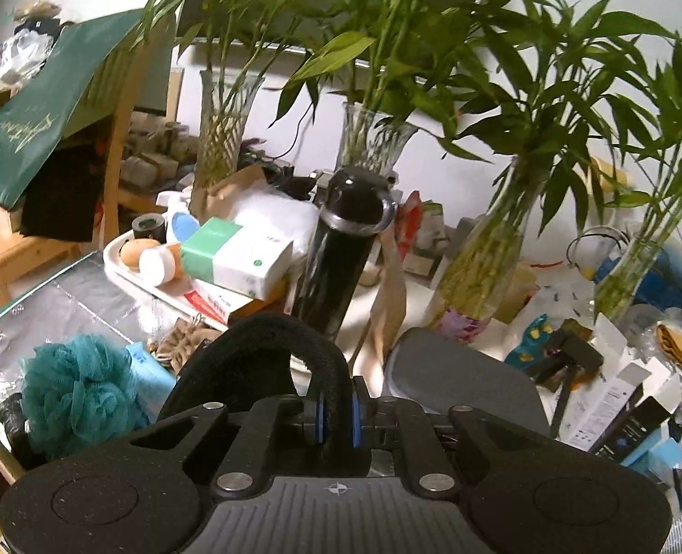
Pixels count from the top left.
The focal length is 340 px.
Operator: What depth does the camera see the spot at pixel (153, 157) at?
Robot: around 90.2 cm
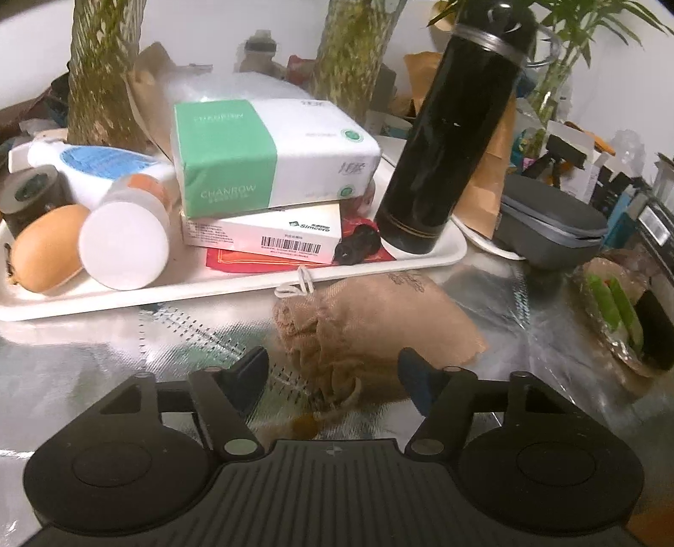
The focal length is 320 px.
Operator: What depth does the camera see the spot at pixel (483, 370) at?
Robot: around 20.4 cm
